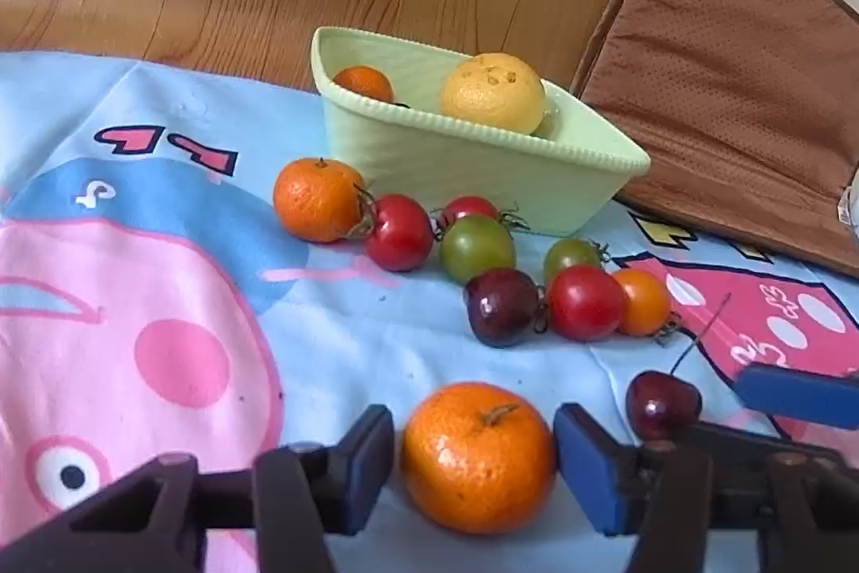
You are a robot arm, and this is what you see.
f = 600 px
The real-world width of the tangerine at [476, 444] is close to 4 cm.
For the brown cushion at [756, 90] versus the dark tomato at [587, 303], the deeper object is the brown cushion.
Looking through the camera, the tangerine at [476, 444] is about 14 cm away.
